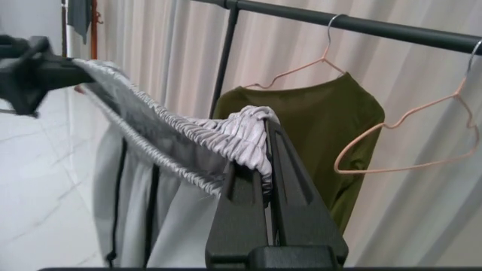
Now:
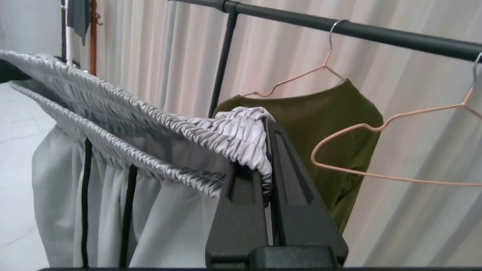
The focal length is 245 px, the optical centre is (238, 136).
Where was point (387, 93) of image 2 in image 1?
[387, 86]
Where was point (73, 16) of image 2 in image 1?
[73, 14]
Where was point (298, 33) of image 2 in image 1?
[297, 28]
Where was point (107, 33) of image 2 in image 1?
[107, 32]
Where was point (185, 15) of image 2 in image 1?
[185, 12]
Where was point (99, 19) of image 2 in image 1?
[99, 18]
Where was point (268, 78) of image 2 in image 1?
[269, 74]
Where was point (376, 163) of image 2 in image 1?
[376, 156]
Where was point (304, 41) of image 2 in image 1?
[303, 35]
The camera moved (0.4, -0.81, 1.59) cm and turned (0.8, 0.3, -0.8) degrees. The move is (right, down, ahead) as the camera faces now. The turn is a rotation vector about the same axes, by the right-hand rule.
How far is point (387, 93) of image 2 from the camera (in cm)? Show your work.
In image 1: (387, 86)
Lens distortion: small
Without the rotation = (387, 86) rotated by (-0.8, -0.3, 0.8) degrees = (386, 92)
Disparity in x = 386 - 387 = -1 px, too small to triangulate
Depth ≈ 98.8 cm
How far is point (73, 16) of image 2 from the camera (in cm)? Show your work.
In image 1: (73, 14)
Lens distortion: small
Without the rotation = (73, 14) rotated by (-0.8, -0.3, 0.8) degrees = (74, 16)
Disparity in x = 74 - 73 = 1 px, too small to triangulate
Depth ≈ 253.6 cm
